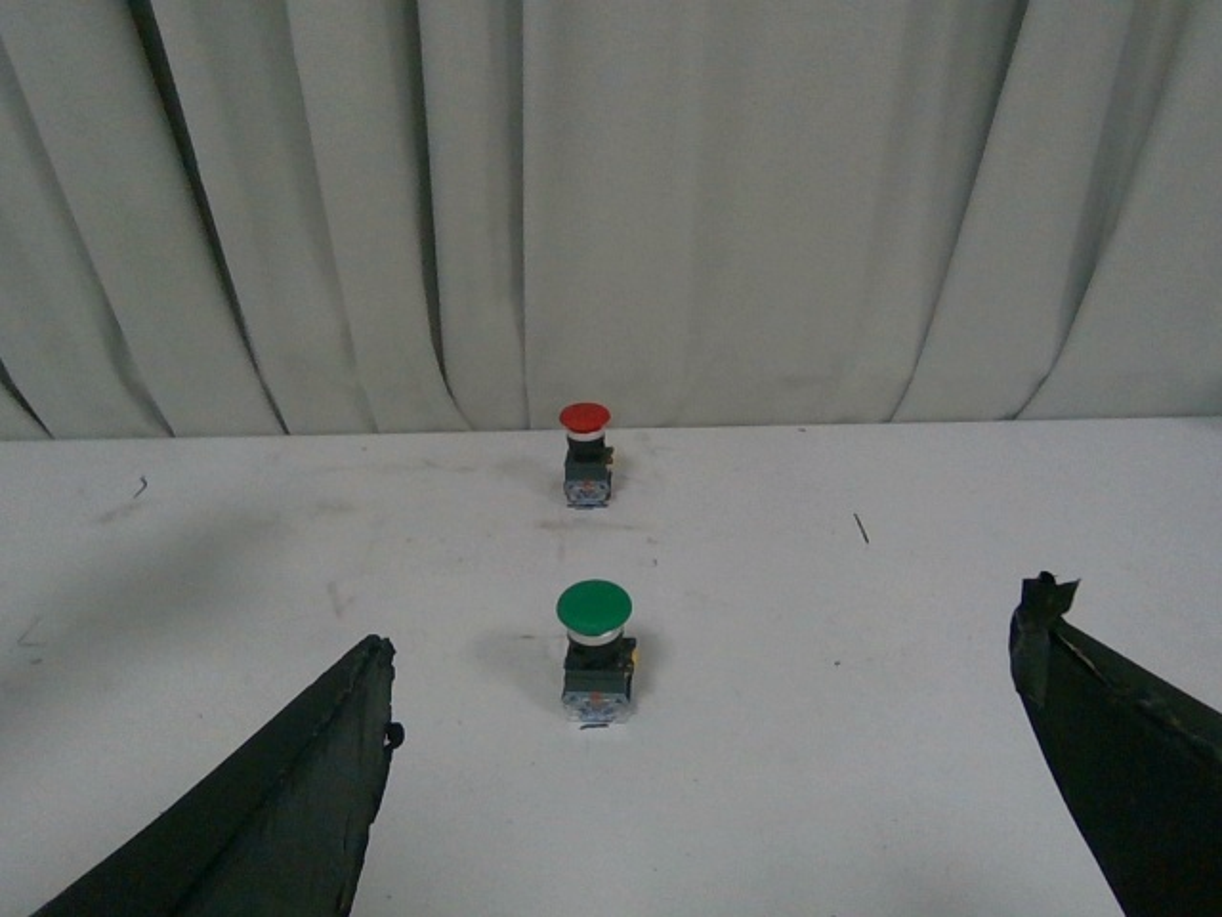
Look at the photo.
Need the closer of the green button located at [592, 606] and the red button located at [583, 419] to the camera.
the green button
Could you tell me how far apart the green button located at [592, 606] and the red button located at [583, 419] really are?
around 214 millimeters
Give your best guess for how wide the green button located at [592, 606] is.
around 37 millimeters
